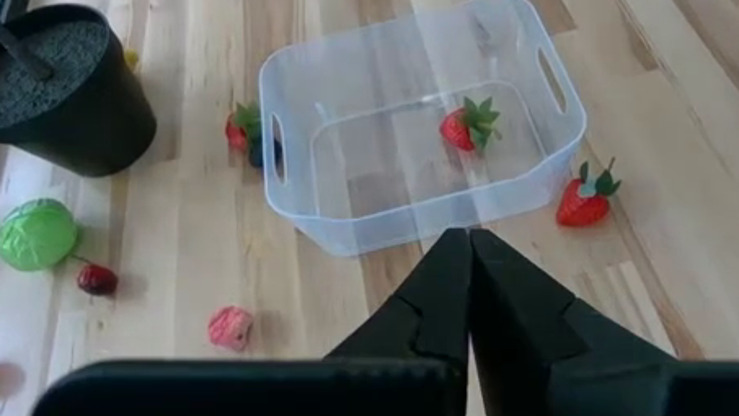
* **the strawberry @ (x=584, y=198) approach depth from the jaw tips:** 223 mm
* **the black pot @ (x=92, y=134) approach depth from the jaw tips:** 272 mm
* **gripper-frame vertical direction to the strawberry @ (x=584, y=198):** down
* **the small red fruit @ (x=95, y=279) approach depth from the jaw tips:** 216 mm
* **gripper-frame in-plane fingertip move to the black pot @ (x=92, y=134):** left: 258 mm / down: 55 mm
